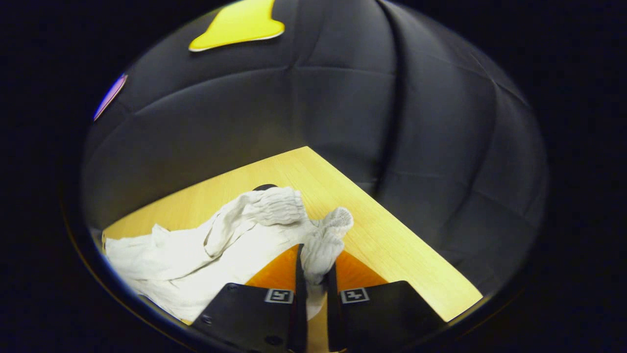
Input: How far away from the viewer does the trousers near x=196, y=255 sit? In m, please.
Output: 0.130 metres or so.
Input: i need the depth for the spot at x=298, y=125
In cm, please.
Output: Depth: 33.1 centimetres.
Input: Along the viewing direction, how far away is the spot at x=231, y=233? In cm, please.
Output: It's about 15.7 centimetres away.
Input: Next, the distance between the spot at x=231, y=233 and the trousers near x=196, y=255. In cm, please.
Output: Looks like 6.4 centimetres.
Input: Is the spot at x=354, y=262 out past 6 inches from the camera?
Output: no
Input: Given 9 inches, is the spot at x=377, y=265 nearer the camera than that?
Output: yes
